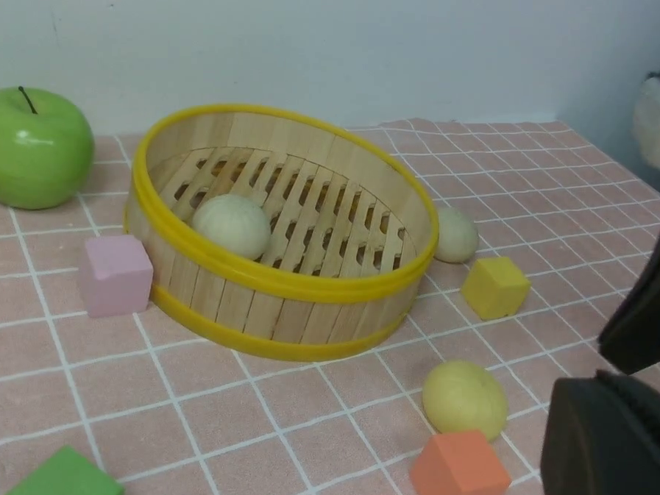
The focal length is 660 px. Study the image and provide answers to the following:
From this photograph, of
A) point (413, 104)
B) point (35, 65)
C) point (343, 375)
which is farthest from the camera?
point (413, 104)

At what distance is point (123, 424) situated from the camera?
1.163 ft

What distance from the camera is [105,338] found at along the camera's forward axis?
1.298ft

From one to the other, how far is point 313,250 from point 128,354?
0.153 metres

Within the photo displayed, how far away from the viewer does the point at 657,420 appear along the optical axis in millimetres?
98

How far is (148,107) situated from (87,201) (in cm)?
12.3

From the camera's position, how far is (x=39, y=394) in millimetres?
352

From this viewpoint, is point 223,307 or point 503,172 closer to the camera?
point 223,307

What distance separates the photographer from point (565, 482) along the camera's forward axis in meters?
0.100

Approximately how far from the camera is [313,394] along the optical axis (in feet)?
1.345

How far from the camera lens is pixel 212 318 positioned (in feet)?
1.354

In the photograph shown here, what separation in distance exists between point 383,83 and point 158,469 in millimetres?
488

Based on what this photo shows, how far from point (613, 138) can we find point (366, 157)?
66.1 cm

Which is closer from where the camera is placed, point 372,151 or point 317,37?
point 372,151

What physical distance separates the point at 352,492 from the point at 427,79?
0.507 metres

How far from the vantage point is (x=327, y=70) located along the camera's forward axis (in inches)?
25.75

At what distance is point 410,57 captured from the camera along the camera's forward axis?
2.307ft

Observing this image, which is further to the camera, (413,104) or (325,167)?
(413,104)

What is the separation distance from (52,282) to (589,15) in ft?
2.310

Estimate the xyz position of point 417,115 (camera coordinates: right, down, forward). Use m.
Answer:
(0.102, -0.154, 0.773)

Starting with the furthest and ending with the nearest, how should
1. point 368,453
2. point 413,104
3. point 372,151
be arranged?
point 413,104 → point 372,151 → point 368,453

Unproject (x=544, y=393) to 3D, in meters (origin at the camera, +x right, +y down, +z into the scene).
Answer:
(0.153, 0.105, 0.474)

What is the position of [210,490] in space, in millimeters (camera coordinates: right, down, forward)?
(-61, 124, 338)
